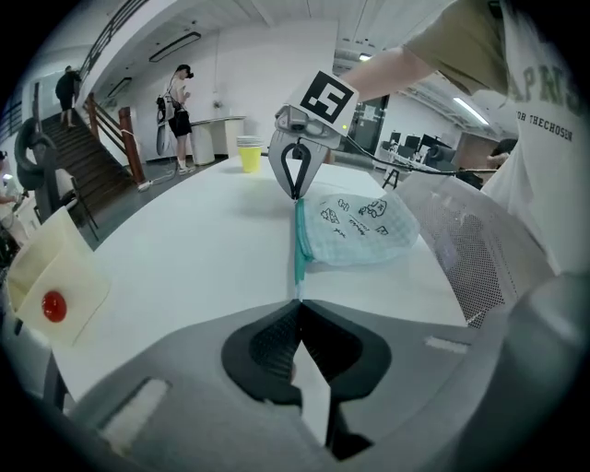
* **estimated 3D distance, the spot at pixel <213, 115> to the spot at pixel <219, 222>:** 301.2 cm
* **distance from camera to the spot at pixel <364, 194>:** 35.4 cm
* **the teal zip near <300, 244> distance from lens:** 16.8 cm
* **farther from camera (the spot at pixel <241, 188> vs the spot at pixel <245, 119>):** the spot at pixel <245, 119>
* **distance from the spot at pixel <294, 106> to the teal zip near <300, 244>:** 18.1 cm
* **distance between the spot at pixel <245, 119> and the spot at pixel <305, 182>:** 265.8 cm
